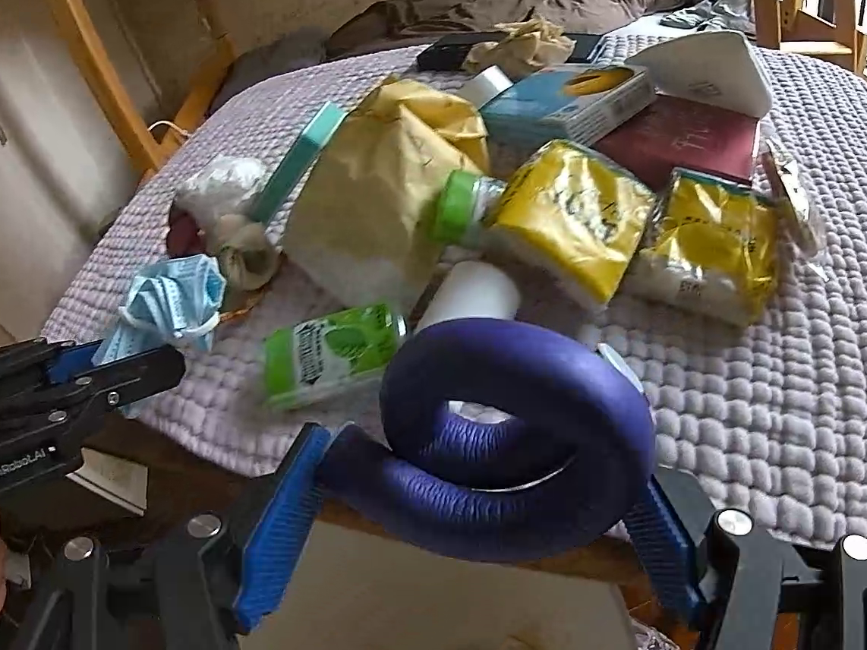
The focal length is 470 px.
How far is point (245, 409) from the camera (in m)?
0.192
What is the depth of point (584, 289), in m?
0.174
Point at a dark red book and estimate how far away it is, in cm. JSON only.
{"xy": [676, 133], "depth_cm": 22.8}
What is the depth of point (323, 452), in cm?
10.5
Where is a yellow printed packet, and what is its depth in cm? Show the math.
Pixel: (570, 215)
Endpoints: (512, 176), (632, 256)
Span in the image = √((632 - 512)² + (256 - 176)²) = 144 px
Physical span ≈ 5.9 cm
Distance from the camera = focal length × physical span / span in the image = 470 × 5.9 / 144 = 19.3 cm
